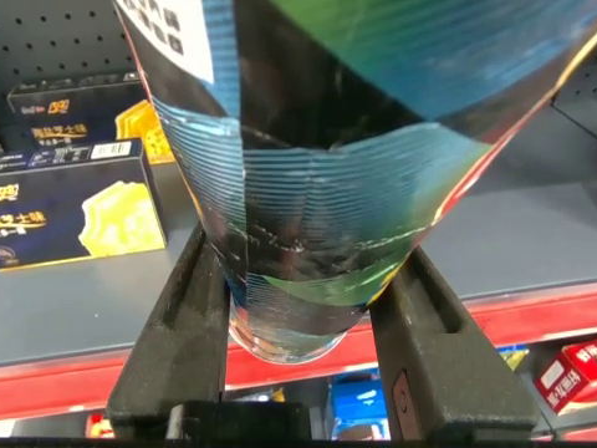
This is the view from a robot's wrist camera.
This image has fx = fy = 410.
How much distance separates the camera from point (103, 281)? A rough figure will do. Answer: 14 in
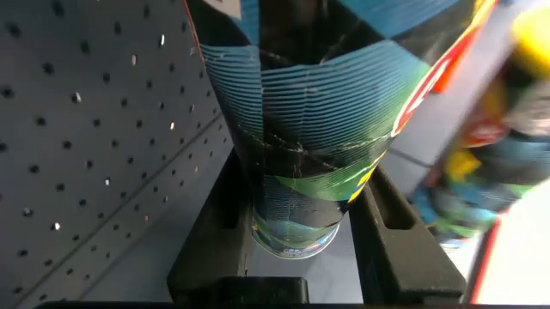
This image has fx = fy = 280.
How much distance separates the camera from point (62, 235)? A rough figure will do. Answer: 9 in
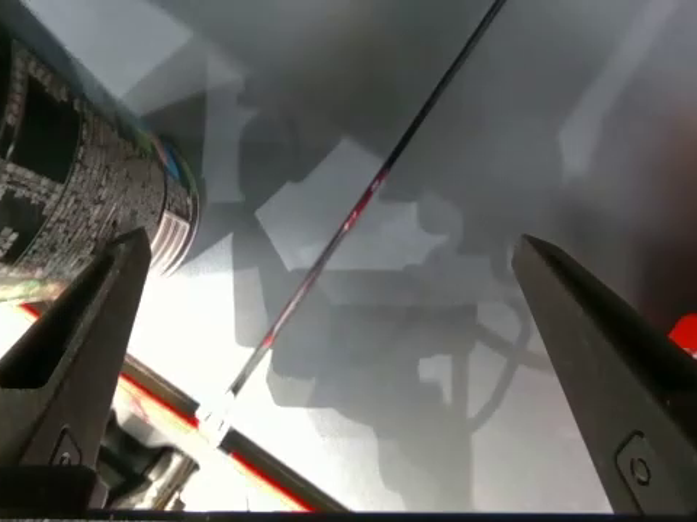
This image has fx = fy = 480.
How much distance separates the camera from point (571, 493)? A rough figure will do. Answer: 8 in
